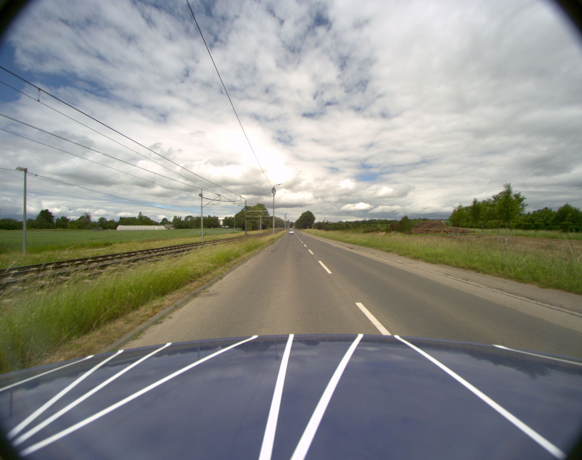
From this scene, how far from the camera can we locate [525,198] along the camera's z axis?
65.6 feet

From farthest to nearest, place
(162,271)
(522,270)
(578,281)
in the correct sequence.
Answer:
(522,270), (578,281), (162,271)

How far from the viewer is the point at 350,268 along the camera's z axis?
8.89 meters

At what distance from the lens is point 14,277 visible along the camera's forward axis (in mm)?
7809

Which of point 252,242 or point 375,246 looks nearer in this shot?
point 252,242

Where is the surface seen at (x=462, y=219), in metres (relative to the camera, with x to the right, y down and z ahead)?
(24.32, -1.80, 29.21)

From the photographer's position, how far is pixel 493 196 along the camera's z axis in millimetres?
23284

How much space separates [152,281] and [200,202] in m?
31.3

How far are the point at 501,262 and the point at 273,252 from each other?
12568 mm

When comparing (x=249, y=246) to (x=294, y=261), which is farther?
(x=249, y=246)

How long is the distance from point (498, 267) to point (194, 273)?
988cm

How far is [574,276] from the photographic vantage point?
5401 mm

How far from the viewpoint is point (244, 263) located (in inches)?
404

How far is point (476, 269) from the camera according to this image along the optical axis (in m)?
7.51

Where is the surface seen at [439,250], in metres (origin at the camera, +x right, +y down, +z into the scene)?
(7.39, 0.89, 10.23)

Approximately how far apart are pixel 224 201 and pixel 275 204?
8293 mm

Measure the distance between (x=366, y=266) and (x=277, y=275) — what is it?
449 cm

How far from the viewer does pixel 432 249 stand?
461 inches

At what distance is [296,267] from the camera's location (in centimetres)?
933

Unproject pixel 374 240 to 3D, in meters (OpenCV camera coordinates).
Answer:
(7.52, 0.79, 18.69)

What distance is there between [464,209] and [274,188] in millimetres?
27781

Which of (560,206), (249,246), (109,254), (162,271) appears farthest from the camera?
(560,206)
